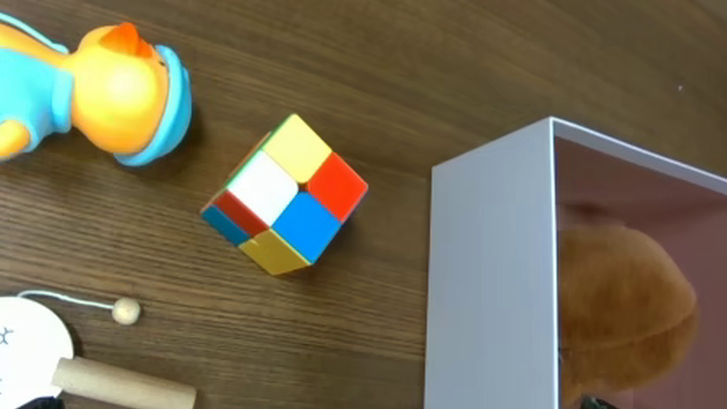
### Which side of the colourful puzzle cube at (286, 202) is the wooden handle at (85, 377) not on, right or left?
Right

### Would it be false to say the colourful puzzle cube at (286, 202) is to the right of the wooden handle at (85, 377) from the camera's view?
No

